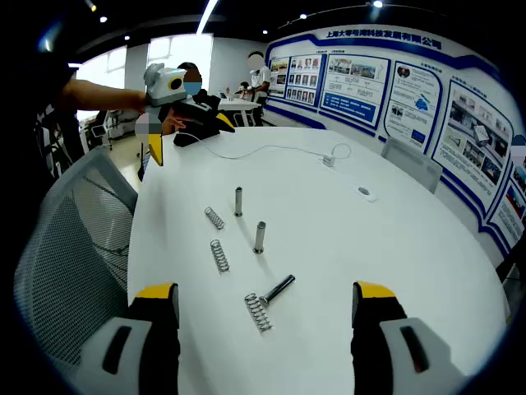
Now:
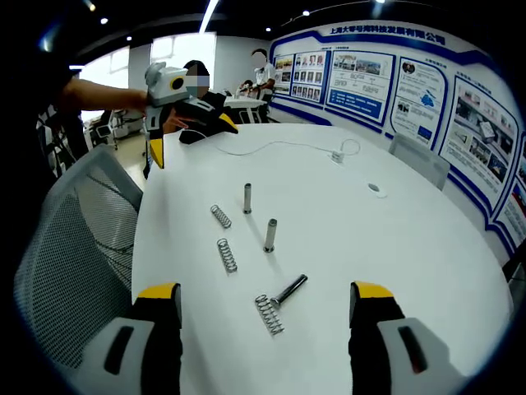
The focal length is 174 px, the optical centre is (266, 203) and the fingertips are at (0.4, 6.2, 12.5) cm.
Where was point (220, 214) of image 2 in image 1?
[214, 216]
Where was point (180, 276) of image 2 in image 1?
[176, 275]
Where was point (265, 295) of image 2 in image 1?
[254, 293]
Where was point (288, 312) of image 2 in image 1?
[276, 310]
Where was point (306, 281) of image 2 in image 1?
[293, 281]
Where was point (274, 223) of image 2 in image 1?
[263, 225]
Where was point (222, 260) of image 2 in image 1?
[215, 260]
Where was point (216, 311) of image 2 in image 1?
[209, 309]
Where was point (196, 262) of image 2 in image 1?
[191, 262]
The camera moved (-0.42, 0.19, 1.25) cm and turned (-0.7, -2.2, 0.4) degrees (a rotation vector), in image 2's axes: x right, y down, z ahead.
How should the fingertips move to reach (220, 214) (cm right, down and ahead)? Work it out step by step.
Match in image 1: (214, 216)
Lens distortion: small
Without the rotation = (214, 216) rotated by (0.7, 2.2, -0.4) degrees = (221, 214)
Disparity in x = 221 - 220 = 1 px, too small to triangulate
Depth by eye ≈ 29.4 cm
Right of the camera = (x - centre x) × depth / focal length = (220 - 266) × 29.4 / 174 = -7.8 cm
Down from the camera = (y - centre y) × depth / focal length = (214 - 203) × 29.4 / 174 = 1.9 cm
Offset = (right, down, depth) - fingertips = (-7.8, 1.9, 29.4) - (0.4, 6.2, 12.5) = (-8.2, -4.3, 16.9) cm
If I closed now, would that point be between the fingertips? no
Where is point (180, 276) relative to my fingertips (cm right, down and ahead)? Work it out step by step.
Match in image 1: (176, 275)
Lens distortion: too large to triangulate
Depth by eye ≈ 20.3 cm
Right of the camera ≈ -11.8 cm
Down from the camera ≈ 9.9 cm
Offset = (right, down, depth) - fingertips = (-11.8, 9.9, 20.3) - (0.4, 6.2, 12.5) = (-12.2, 3.7, 7.8) cm
If I closed now, would that point be between the fingertips? no
